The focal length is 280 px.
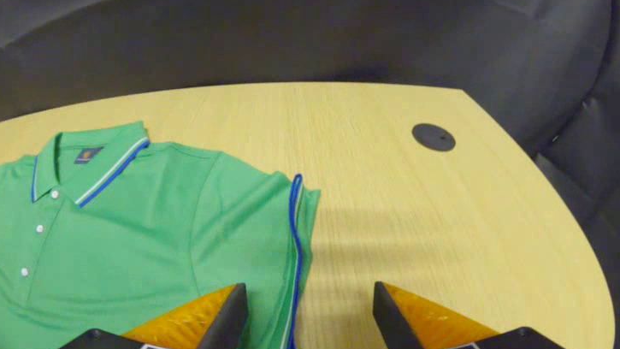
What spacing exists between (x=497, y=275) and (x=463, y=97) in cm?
34.8

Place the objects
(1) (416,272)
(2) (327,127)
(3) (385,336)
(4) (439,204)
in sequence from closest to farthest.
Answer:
(3) (385,336) < (1) (416,272) < (4) (439,204) < (2) (327,127)

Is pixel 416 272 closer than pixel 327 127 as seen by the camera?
Yes

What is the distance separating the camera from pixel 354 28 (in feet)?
1.066

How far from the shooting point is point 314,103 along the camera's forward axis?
0.342 m

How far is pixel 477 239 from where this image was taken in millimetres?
190

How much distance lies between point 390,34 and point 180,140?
1.060ft

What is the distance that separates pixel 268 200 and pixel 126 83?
334 mm

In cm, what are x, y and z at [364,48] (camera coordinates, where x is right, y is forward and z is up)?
(8.0, 35.3, 20.7)

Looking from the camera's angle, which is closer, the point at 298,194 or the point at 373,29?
the point at 298,194

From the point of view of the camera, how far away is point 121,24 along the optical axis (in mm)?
253

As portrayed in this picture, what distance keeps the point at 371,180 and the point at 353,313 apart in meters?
0.134

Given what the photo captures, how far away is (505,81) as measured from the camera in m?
0.382

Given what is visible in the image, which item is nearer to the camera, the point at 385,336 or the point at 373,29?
the point at 385,336

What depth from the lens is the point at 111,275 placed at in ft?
0.472

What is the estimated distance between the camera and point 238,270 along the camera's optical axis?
0.551 ft

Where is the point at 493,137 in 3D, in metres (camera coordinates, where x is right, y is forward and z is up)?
(0.251, 0.312, 0.057)

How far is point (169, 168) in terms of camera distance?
237 millimetres

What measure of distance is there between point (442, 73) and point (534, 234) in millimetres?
327

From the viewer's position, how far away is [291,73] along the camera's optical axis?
0.379 m

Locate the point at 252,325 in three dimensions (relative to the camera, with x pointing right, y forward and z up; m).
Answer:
(-0.034, 0.138, -0.102)

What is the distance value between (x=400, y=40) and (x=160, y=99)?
0.367 m

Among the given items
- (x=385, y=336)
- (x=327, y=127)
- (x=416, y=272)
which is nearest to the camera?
(x=385, y=336)
